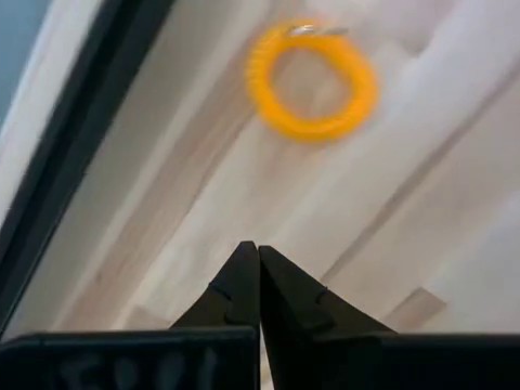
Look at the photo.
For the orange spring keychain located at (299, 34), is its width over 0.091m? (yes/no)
no
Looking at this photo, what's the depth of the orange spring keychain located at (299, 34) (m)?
0.182m
